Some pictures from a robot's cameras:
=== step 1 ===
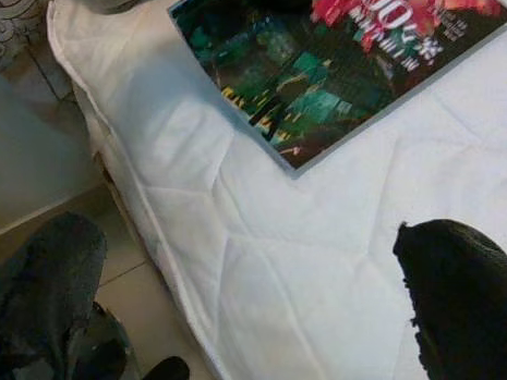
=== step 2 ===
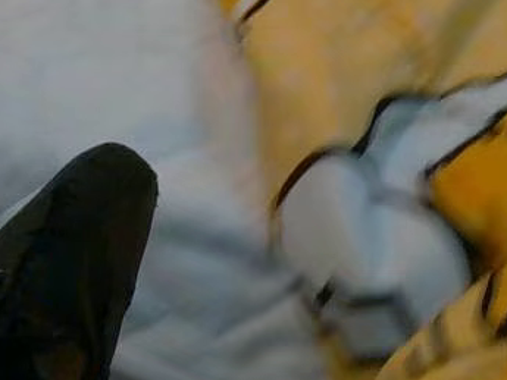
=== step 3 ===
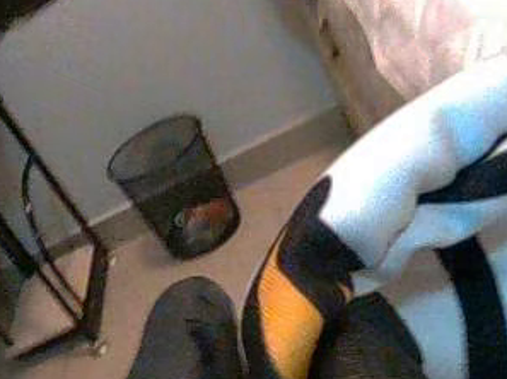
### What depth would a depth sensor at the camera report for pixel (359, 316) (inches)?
3.0 inches

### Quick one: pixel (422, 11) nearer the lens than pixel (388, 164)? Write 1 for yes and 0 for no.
0

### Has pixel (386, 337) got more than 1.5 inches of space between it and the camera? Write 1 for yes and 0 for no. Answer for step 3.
1

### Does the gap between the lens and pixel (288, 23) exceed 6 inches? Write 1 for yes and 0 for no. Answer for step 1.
1

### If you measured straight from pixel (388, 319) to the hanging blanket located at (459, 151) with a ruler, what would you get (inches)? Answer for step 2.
3.8 inches

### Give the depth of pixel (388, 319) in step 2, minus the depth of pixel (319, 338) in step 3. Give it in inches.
7.1 inches

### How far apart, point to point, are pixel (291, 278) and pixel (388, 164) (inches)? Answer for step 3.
0.7 inches

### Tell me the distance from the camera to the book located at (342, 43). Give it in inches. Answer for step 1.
12.4 inches

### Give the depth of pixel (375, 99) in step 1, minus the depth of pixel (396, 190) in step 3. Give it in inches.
8.6 inches

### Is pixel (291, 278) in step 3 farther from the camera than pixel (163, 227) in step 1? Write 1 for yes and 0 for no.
0

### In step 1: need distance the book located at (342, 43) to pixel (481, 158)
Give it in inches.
4.7 inches

